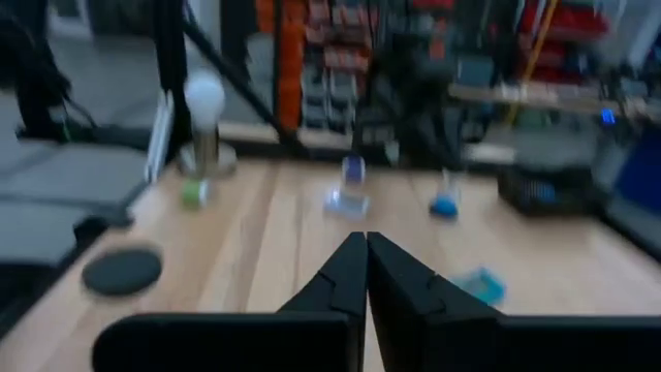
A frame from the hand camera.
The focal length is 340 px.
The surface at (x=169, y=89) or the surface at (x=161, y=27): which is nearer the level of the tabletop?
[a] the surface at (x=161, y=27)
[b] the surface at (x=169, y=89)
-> [b] the surface at (x=169, y=89)
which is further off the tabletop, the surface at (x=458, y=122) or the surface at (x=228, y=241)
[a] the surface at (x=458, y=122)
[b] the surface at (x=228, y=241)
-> [a] the surface at (x=458, y=122)
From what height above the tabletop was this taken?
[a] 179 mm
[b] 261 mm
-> [b] 261 mm
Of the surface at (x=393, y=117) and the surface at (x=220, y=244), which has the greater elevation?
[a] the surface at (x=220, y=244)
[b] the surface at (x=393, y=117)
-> [b] the surface at (x=393, y=117)
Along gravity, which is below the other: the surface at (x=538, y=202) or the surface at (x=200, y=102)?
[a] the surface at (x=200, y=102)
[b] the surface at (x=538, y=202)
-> [b] the surface at (x=538, y=202)
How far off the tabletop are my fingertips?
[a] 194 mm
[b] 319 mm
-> [a] 194 mm
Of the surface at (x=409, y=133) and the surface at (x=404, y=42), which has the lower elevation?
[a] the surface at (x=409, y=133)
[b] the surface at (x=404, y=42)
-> [a] the surface at (x=409, y=133)
